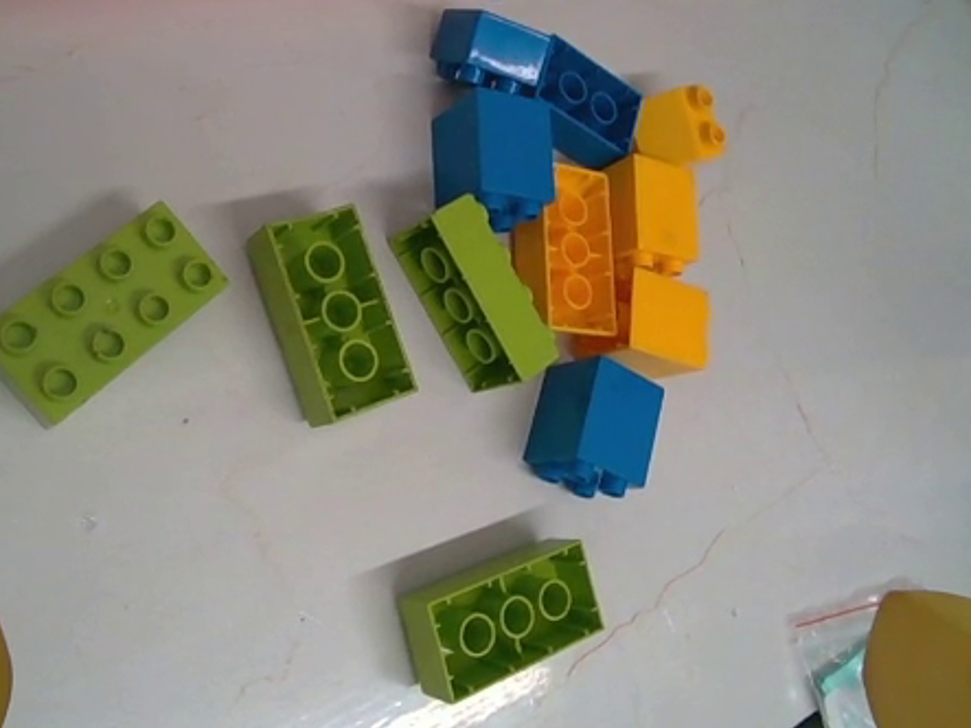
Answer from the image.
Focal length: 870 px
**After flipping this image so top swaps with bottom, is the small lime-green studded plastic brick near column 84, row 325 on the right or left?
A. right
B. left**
B

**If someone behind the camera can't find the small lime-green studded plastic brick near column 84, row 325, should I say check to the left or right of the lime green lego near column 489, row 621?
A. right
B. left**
B

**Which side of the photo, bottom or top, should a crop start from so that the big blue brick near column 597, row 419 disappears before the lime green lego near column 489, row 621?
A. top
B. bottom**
A

